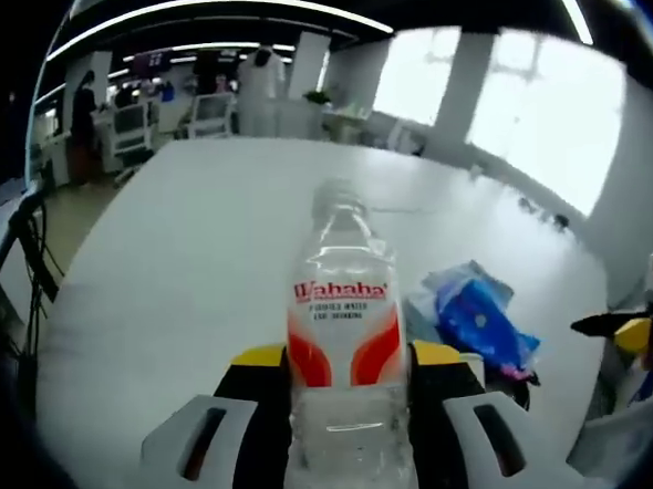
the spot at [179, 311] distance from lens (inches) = 8.1
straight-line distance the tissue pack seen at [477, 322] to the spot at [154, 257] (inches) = 16.3
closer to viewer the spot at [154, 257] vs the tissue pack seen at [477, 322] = tissue pack seen at [477, 322]
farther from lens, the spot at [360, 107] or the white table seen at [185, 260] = spot at [360, 107]
